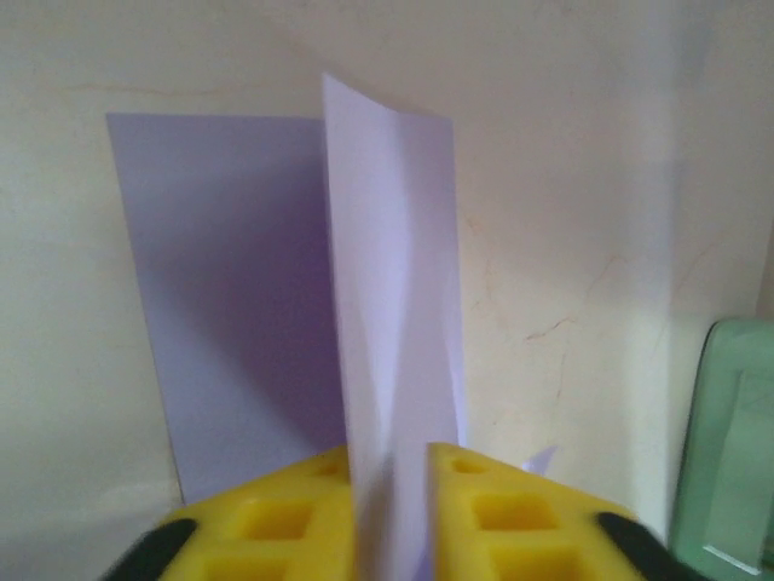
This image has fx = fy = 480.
<question>the lilac paper sheet near column 224, row 193 less than 51 mm from the end effector fingertips
Yes or no?</question>
<answer>No</answer>
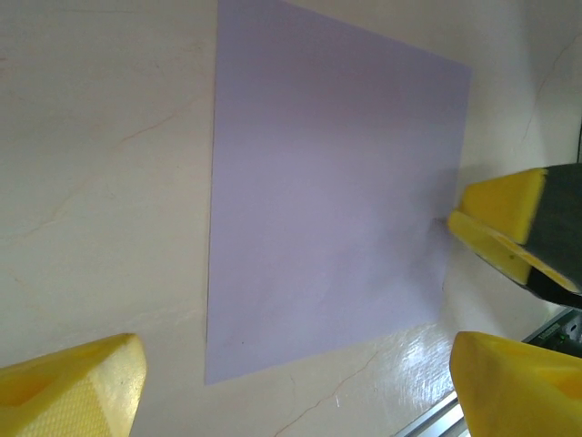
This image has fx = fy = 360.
<question>the lilac paper near column 340, row 118 less than 79 mm from the end effector fingertips
Yes or no?</question>
<answer>No</answer>
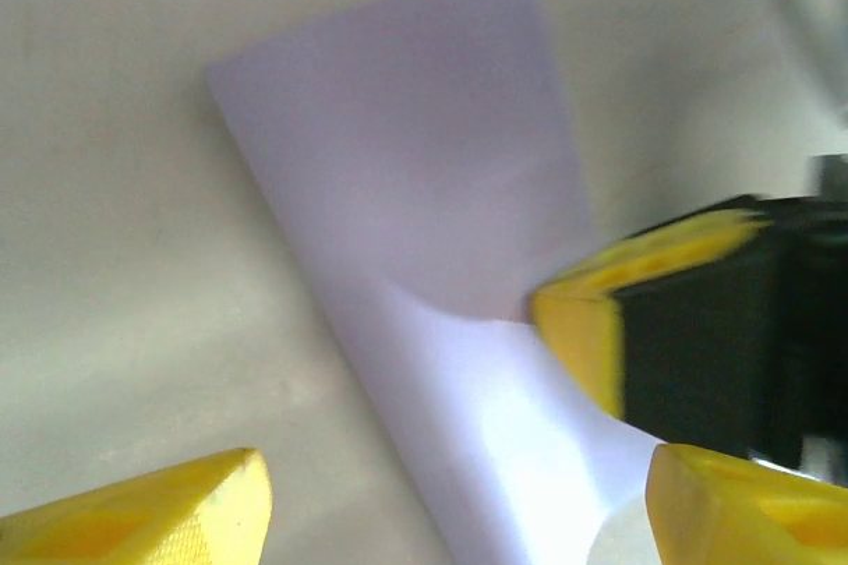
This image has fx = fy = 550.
<question>the lilac paper near column 400, row 127 less than 200 mm from the end effector fingertips
Yes or no?</question>
<answer>Yes</answer>
